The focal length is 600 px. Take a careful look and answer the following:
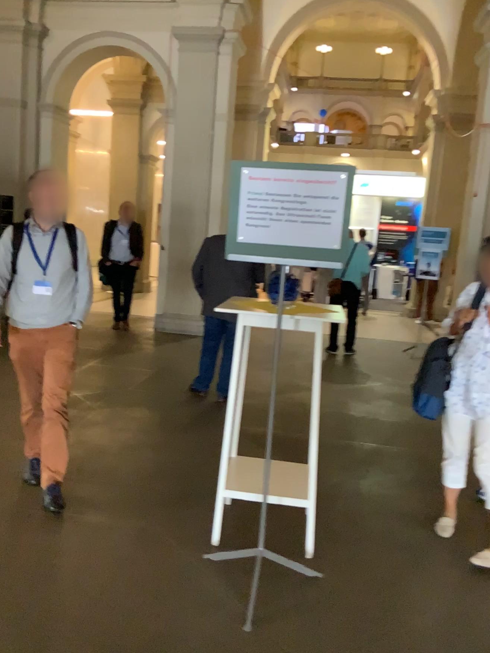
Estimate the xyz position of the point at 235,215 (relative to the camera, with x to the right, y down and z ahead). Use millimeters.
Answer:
(-38, -452, 2423)

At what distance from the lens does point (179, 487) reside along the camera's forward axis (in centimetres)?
353

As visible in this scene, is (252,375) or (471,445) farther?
(471,445)

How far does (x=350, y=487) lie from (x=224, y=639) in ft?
5.41

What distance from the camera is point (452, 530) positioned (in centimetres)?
314

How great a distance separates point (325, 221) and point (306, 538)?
1487mm

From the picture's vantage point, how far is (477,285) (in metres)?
3.14

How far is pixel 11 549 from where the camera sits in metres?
2.74

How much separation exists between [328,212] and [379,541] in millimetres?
1744

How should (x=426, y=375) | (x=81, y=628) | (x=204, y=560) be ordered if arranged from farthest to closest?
(x=426, y=375)
(x=204, y=560)
(x=81, y=628)

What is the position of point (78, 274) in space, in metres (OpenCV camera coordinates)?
(-0.95, -0.30, 3.39)

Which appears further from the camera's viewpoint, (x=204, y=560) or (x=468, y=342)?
(x=468, y=342)

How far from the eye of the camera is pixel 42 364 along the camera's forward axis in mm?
3240

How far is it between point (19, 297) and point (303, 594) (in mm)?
2094

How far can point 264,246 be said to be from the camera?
2413 millimetres

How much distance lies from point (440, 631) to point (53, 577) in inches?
63.8

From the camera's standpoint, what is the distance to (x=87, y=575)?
2.59m

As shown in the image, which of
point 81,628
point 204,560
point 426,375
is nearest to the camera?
point 81,628

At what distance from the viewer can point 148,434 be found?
4382 millimetres

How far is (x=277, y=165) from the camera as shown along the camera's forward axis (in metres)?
2.36

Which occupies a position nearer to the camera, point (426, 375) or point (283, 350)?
point (283, 350)

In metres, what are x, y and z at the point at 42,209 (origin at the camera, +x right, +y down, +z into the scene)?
(-1.10, -0.63, 3.21)

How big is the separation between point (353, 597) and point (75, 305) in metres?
2.08
